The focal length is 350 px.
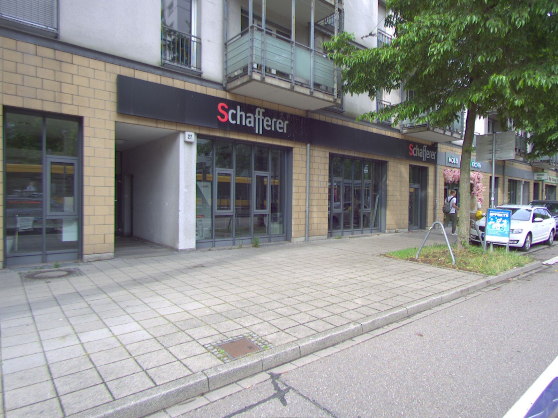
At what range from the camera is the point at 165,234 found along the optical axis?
31.4 feet

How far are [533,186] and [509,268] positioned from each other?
24.5 m

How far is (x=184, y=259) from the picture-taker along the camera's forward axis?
312 inches

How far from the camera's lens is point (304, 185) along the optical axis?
1136cm

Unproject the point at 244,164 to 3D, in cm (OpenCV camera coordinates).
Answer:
(-197, -247, 1995)

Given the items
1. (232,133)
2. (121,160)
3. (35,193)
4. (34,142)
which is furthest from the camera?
(121,160)

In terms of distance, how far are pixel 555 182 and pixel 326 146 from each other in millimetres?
30082

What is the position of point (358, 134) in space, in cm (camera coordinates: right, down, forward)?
(296, -264, 1273)

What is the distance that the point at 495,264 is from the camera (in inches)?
308

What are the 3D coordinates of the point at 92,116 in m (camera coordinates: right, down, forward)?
(-3.95, -1.89, 7.47)

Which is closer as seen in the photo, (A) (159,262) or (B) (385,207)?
(A) (159,262)

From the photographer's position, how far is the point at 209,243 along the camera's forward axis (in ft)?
31.9

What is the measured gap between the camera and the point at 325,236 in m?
12.0

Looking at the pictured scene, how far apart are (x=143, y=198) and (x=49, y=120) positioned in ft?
11.9

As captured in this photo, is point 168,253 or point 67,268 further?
point 168,253

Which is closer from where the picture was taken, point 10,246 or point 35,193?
point 35,193

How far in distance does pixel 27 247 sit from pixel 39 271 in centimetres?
103

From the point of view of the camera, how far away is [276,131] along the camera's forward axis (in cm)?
1036

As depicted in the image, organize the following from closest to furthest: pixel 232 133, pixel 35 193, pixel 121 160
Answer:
pixel 35 193 → pixel 232 133 → pixel 121 160

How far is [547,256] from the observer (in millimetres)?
10052

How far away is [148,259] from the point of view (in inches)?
308

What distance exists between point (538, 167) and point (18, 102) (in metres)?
33.2

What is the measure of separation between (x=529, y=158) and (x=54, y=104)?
2670cm
